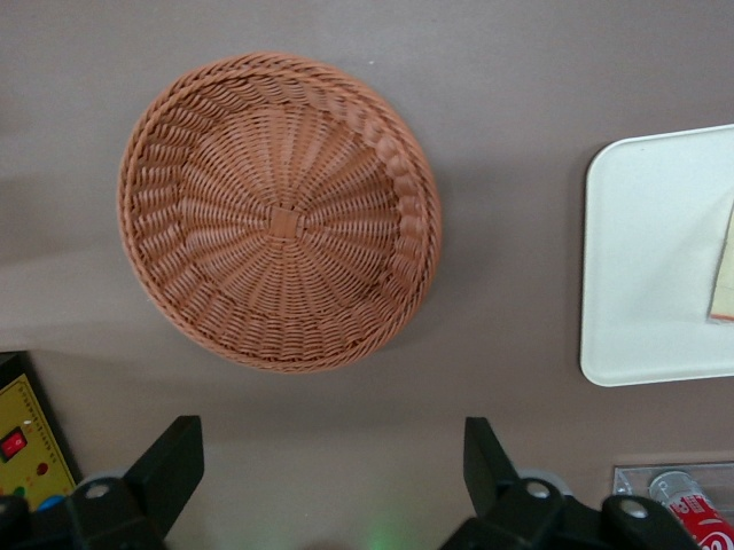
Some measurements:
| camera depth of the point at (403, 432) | 21.3 inches. |
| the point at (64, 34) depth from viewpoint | 15.7 inches. |
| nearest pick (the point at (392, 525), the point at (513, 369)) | The point at (513, 369). |
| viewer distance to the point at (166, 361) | 20.6 inches. |
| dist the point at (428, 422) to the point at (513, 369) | 4.7 inches. |
